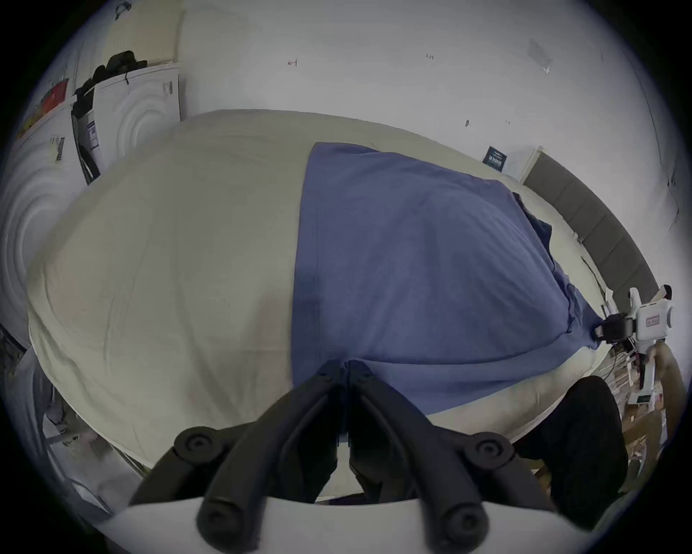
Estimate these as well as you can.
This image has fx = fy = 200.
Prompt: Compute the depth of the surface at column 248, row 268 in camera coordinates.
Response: ~17.1 cm

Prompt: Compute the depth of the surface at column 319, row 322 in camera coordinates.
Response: ~15.5 cm

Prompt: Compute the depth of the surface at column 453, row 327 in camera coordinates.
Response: ~17.3 cm

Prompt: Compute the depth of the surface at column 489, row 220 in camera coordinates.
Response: ~30.6 cm

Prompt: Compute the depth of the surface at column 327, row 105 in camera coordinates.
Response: ~78.8 cm

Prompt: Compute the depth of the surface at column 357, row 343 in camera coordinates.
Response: ~14.7 cm

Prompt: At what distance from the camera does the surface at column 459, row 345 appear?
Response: ~16.3 cm

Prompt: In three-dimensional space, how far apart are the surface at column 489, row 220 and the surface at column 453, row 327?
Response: ~25.8 cm

